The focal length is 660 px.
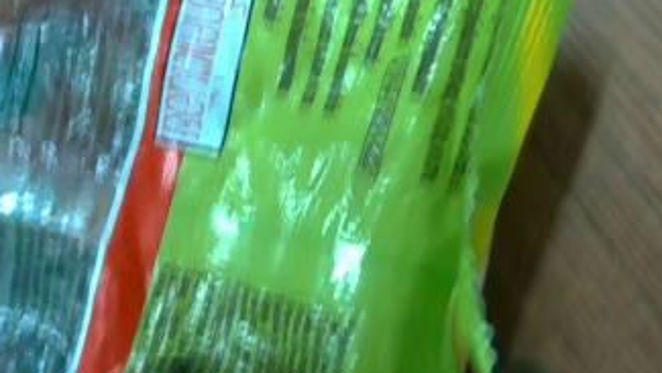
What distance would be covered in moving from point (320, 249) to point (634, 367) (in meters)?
0.07

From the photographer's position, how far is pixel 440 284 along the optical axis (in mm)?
86

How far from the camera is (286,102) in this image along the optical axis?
9.4cm

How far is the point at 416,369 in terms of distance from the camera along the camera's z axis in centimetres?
8.5

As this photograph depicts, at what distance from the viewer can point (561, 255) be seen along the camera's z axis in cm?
12.1

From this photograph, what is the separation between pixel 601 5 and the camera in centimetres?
12.9

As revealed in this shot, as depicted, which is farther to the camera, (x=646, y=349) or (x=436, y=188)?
(x=646, y=349)

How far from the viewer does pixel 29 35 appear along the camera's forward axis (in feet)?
0.36

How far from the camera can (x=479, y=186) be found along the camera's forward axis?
88 millimetres

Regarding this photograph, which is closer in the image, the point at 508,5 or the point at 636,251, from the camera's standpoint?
the point at 508,5

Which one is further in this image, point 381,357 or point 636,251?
point 636,251

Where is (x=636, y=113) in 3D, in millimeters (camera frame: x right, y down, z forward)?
(58, -14, 123)

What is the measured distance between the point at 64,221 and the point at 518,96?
0.230 feet

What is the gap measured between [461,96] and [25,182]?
6.9cm

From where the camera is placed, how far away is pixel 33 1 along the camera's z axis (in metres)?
0.11

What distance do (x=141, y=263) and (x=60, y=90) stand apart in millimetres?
32

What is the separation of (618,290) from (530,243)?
17mm

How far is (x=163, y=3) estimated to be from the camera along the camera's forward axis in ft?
0.34

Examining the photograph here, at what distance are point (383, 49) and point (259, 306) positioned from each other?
4.0cm

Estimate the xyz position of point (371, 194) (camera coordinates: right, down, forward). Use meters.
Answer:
(0.005, 0.001, 0.087)

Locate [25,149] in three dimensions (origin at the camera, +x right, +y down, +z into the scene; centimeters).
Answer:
(-4.9, -0.6, 10.6)
